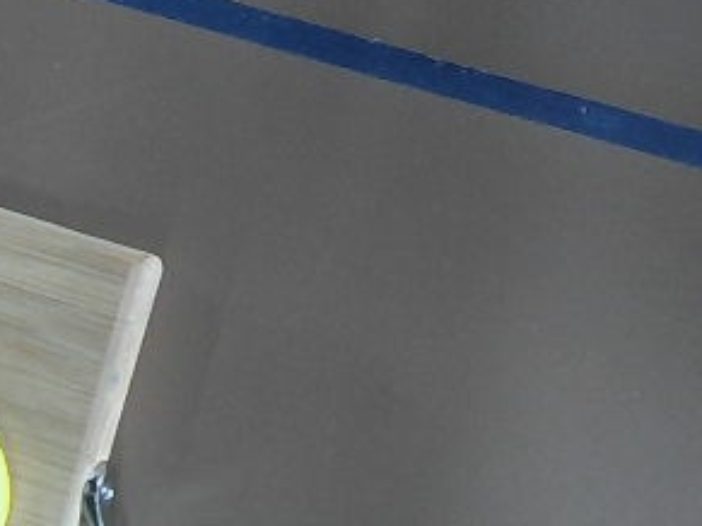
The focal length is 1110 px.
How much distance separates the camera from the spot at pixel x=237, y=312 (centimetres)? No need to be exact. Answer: 33 cm
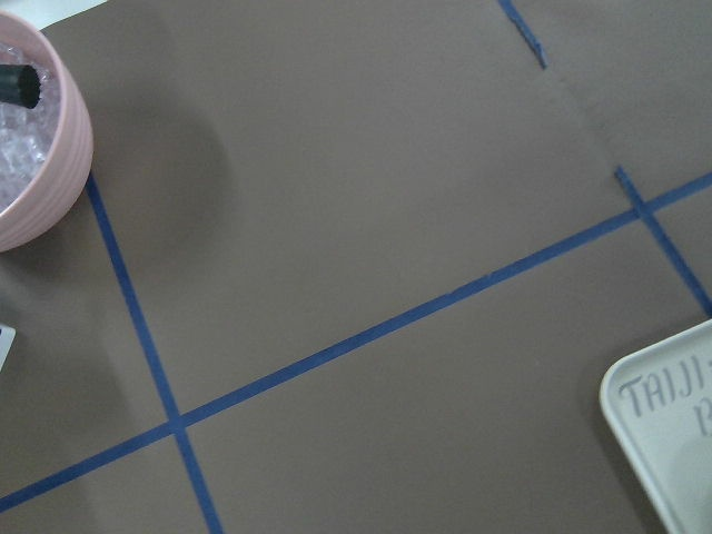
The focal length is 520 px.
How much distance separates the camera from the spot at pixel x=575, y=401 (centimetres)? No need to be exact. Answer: 37 cm
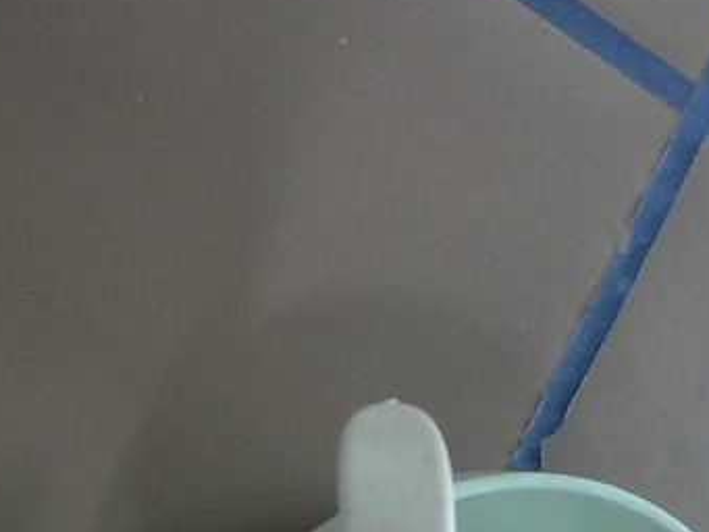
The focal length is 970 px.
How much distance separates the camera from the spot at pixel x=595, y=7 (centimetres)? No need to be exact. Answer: 26 cm
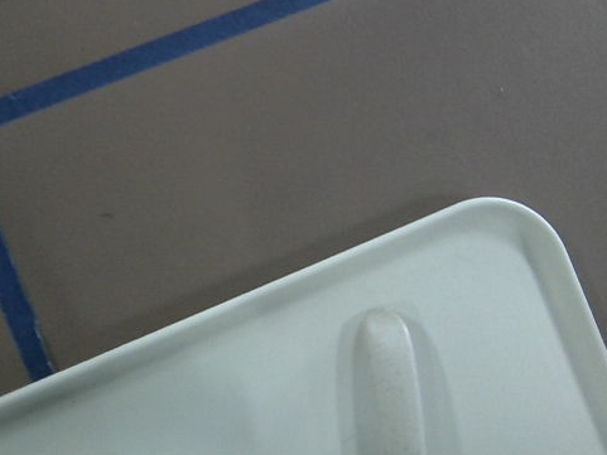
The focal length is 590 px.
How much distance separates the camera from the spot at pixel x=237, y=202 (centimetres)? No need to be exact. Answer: 22 cm
